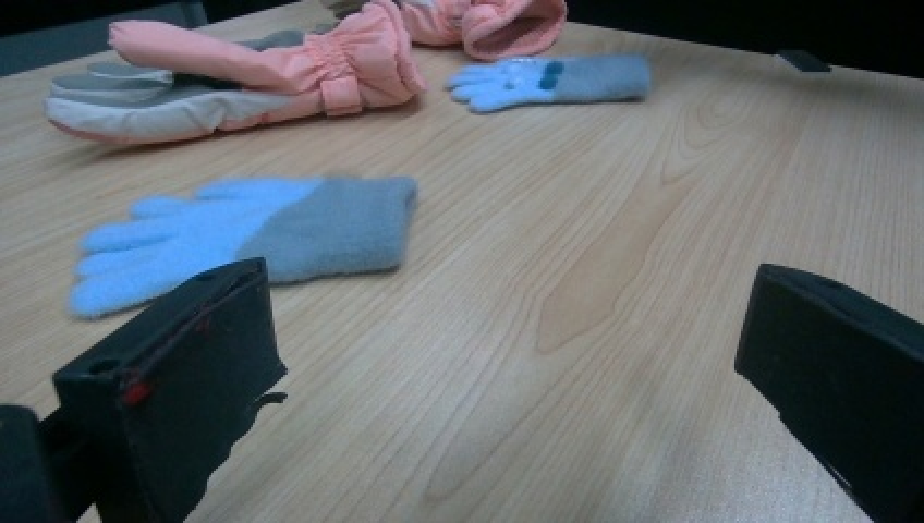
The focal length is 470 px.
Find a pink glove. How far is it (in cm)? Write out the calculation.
Location: (334, 73)
Edges: (53, 89), (411, 59)
Span in pixels = √((411 − 53)² + (89 − 59)²) = 359 px
Actual span ≈ 19.1 cm
Depth = focal length × actual span / span in pixels = 470 × 19.1 / 359 = 25.0 cm
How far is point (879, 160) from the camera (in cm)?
25.2
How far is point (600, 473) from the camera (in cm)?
12.6
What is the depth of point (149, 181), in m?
0.24
